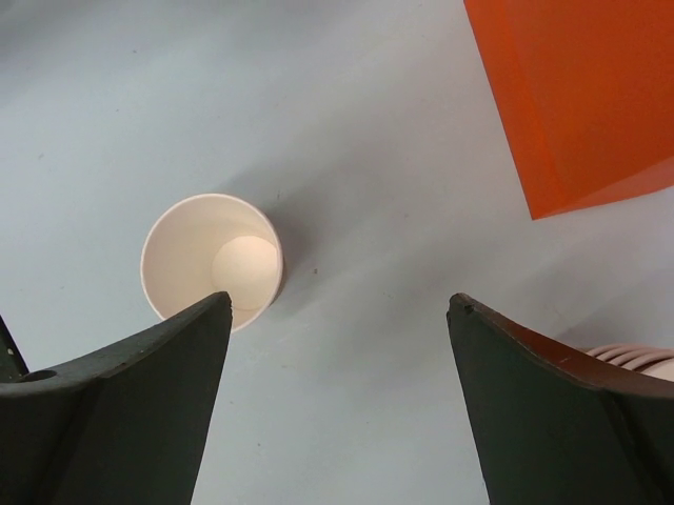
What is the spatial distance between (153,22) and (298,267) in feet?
0.849

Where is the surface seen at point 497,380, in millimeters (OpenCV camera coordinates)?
(39, 31, 103)

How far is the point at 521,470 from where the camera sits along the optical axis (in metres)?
0.089

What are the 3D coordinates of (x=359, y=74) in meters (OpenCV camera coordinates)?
(0.015, -0.155, 0.350)

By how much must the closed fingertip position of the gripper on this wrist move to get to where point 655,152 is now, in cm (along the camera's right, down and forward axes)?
(14.6, -6.5, 3.8)

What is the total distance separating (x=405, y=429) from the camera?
31.8 centimetres

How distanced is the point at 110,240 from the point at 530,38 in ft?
1.162

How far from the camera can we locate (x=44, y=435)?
0.187 ft

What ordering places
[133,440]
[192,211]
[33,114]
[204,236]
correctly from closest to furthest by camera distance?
[133,440] → [192,211] → [204,236] → [33,114]

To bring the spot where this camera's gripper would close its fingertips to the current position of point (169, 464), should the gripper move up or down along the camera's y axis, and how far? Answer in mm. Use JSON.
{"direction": "down", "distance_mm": 33}

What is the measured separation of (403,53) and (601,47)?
0.593 feet

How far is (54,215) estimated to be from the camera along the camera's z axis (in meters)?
0.353

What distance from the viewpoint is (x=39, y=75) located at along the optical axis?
14.44 inches

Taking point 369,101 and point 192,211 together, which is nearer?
point 192,211

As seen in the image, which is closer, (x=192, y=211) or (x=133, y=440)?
(x=133, y=440)

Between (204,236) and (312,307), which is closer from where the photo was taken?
(204,236)

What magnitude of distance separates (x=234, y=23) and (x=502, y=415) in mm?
383

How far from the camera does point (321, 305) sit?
1.088 feet

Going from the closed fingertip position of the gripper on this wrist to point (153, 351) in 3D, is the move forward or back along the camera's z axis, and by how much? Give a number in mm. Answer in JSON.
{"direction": "back", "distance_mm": 59}

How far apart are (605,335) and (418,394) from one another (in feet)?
0.499

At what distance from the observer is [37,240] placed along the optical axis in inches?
13.84

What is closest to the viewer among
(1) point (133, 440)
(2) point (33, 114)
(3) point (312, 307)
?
(1) point (133, 440)

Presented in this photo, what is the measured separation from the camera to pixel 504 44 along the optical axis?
0.301 meters

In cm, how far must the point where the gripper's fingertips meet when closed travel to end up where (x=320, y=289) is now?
18.5

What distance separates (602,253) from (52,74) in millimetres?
497

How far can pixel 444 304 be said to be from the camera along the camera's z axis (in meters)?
0.326

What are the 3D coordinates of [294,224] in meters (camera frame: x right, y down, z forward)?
(-0.039, -0.026, 0.340)
